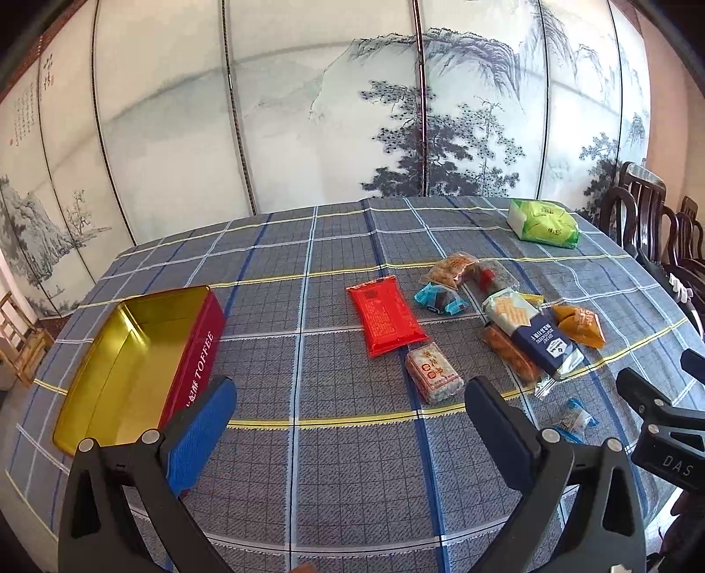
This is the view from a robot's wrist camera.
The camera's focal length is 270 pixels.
If I drew a straight line from the green tissue pack at (544,223) to the red packet at (386,320), how long would it be?
368 mm
Estimate the camera's range to the small square cake at (434,375).
211 mm
Which is farther out, the orange pouch at (580,326) or the green tissue pack at (544,223)?
The green tissue pack
depth of the red packet at (386,320)
281 mm
What's the depth to the spot at (312,425)?
209 mm
How far off is the open red toffee tin at (132,357) from whoever took this picture?
272 mm
Taking depth into account, what's the distance between the small square cake at (434,375) and the open red toffee tin at (132,357)?
368 mm
So is the painted folding screen at (309,110) further from the camera than 1400 mm, would you say?
No
